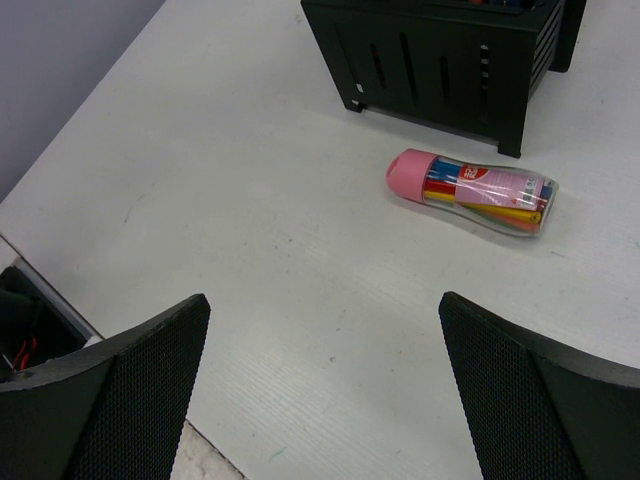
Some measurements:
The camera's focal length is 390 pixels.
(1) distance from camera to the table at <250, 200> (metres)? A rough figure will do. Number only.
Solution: 0.42
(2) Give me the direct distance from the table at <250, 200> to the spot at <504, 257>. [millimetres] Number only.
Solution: 257
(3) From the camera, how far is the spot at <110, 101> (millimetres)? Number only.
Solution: 599
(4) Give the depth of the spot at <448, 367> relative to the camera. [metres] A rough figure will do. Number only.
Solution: 0.29
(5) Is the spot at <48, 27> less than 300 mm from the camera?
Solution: no
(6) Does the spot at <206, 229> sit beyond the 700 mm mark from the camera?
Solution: no
